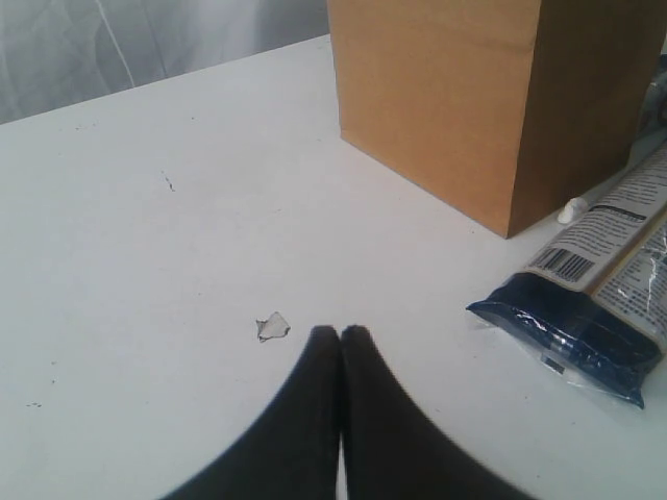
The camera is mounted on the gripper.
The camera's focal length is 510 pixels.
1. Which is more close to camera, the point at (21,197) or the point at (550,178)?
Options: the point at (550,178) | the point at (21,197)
the point at (550,178)
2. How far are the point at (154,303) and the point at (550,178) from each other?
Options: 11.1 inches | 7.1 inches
11.1 inches
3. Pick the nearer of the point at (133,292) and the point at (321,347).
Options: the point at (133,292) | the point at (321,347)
the point at (321,347)
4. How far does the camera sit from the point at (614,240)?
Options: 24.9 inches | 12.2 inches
12.2 inches
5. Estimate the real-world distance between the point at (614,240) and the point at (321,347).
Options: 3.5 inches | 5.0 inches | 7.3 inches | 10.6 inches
10.6 inches
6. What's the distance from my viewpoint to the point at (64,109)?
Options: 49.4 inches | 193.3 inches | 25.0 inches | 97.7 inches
25.0 inches
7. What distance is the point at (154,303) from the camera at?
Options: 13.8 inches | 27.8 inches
13.8 inches
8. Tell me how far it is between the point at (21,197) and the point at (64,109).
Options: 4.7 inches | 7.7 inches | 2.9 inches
7.7 inches
